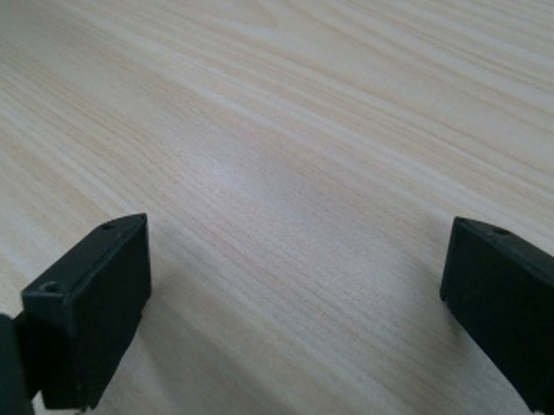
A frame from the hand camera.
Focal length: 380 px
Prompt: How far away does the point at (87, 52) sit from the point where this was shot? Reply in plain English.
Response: It's roughly 146 millimetres from the lens.

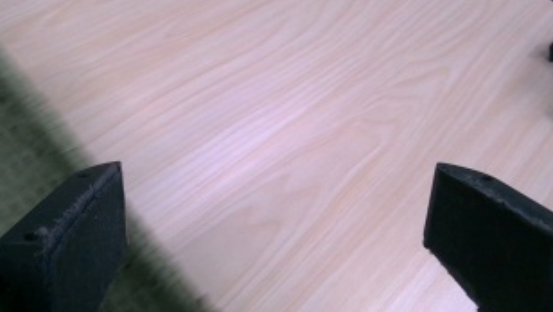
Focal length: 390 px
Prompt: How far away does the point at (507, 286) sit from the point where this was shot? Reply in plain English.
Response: It's roughly 77 millimetres from the lens.

